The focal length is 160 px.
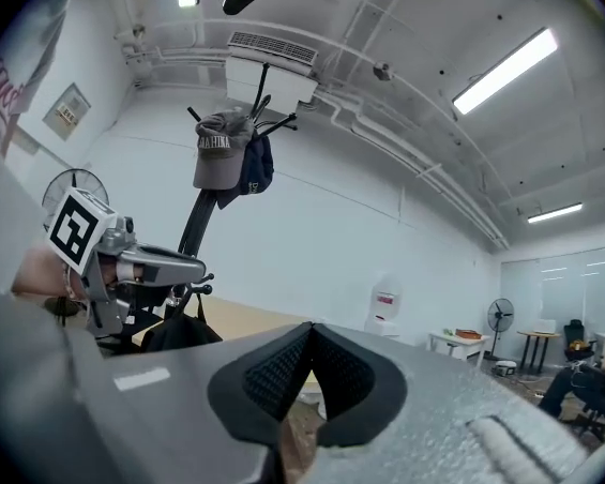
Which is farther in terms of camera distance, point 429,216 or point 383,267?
point 429,216

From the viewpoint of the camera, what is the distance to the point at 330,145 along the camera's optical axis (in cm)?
187.3

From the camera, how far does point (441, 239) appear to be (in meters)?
2.107

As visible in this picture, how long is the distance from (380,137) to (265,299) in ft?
6.838

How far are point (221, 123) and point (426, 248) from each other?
2.627 meters

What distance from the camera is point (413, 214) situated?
2022 mm

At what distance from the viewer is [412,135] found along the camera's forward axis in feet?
5.924

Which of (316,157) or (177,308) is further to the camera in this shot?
(316,157)

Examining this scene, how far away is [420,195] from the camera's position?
2131 millimetres

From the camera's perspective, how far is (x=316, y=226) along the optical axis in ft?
5.412

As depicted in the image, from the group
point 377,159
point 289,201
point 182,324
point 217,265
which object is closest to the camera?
point 182,324

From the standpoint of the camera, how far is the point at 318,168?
1.774 m

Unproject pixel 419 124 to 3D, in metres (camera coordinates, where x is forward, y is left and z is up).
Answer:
(1.722, -1.674, 1.734)

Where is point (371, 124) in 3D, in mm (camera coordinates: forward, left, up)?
(1365, -685, 1209)

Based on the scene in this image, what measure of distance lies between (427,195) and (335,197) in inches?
69.09

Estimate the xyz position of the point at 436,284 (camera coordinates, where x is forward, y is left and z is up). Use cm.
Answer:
(192.5, -199.0, -63.0)

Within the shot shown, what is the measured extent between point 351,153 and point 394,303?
1892mm

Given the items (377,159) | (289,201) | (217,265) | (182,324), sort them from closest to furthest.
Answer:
(182,324)
(217,265)
(289,201)
(377,159)

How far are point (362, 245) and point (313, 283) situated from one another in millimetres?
700

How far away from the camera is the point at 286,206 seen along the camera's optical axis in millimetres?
1616

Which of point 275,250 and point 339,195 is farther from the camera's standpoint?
point 339,195

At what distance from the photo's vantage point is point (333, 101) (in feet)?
4.304

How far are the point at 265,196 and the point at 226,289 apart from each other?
3.162 feet
